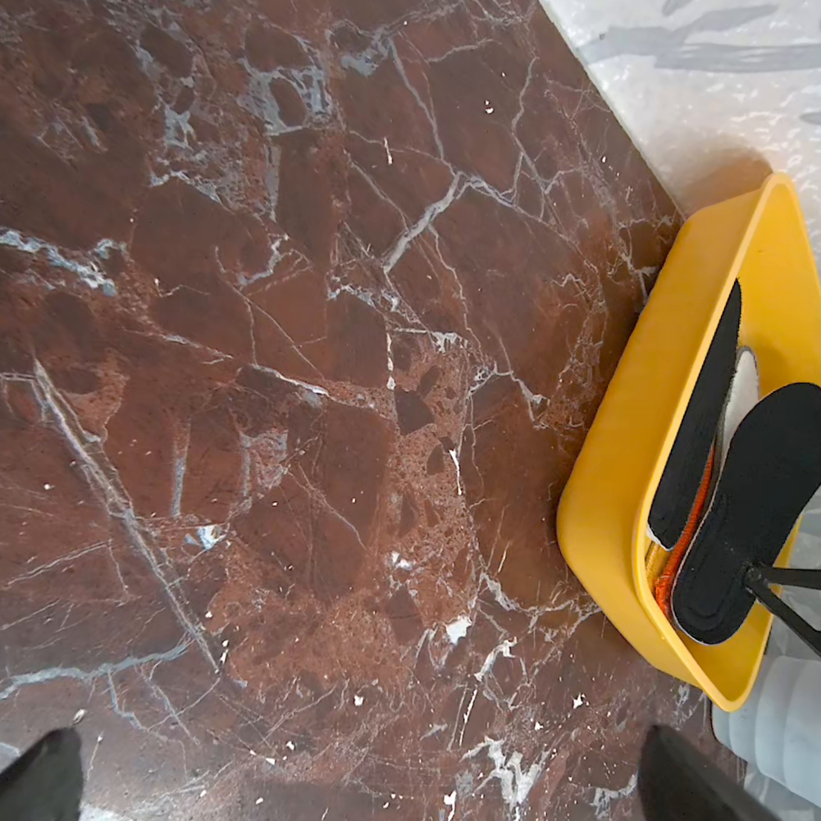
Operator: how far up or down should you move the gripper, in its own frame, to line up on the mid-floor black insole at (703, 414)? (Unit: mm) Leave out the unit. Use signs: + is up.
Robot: -88
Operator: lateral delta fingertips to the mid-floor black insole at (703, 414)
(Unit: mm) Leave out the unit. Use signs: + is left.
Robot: -266
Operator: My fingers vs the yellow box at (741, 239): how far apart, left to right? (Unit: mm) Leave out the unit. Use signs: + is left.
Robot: -265
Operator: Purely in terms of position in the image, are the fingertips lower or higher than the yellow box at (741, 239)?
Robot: lower
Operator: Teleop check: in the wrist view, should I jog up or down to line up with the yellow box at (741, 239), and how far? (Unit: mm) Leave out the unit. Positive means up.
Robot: 33
